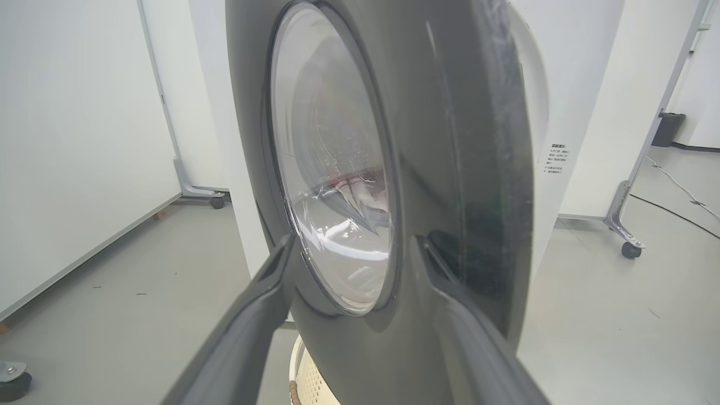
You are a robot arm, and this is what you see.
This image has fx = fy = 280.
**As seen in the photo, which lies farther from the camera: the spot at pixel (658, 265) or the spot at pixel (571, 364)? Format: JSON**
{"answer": "spot at pixel (658, 265)"}

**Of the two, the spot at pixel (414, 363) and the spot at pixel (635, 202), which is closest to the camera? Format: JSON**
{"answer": "spot at pixel (414, 363)"}

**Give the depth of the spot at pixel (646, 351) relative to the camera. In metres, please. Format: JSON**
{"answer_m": 0.621}

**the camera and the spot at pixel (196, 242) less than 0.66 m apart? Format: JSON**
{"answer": false}

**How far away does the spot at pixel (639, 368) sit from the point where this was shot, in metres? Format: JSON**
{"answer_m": 0.584}

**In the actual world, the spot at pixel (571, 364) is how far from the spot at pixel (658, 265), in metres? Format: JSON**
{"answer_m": 0.688}

